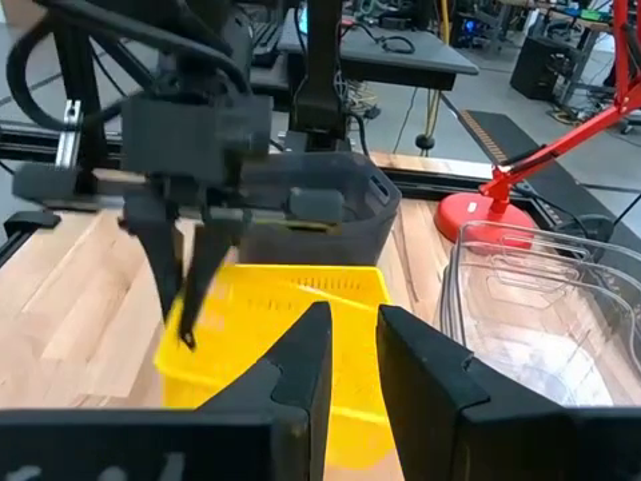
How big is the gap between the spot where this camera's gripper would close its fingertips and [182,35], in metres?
0.181

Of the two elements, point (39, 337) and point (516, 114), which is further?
point (516, 114)

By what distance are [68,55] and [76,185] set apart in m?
0.456

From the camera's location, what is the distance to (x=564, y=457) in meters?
0.036

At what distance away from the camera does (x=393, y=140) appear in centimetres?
300.3

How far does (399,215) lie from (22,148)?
59.8 centimetres

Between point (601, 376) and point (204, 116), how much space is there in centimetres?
43.1

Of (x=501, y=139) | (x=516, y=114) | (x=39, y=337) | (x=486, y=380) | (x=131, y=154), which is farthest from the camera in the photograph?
(x=516, y=114)

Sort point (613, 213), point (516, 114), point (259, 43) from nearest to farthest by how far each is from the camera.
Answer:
point (259, 43)
point (613, 213)
point (516, 114)

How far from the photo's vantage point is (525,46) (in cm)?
438.0

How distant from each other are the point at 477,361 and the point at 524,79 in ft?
16.846

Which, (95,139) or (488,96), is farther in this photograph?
(488,96)

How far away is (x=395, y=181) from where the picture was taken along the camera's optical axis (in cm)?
74.5

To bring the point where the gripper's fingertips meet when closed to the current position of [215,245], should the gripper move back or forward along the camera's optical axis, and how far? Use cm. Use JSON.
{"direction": "forward", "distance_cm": 14.1}

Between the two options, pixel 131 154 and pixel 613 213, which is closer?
pixel 131 154

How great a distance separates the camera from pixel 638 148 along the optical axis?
11.795ft

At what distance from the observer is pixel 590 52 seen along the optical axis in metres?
4.068

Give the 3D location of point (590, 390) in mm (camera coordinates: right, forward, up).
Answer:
(261, 415, -145)

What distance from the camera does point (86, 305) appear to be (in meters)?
0.442

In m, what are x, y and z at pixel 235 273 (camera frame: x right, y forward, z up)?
(-0.068, 0.347, -0.026)

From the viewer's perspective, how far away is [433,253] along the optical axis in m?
0.598

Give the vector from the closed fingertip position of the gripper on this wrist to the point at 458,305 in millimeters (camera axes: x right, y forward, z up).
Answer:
(94, 215, -29)

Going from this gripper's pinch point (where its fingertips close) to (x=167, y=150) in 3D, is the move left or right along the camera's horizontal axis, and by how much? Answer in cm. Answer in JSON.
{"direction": "left", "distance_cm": 8.2}

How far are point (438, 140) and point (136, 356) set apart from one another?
3067mm

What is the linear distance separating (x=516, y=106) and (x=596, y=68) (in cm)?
90.5

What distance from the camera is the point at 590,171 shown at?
10.037ft

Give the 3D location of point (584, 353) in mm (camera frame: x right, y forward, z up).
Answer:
(260, 424, -111)
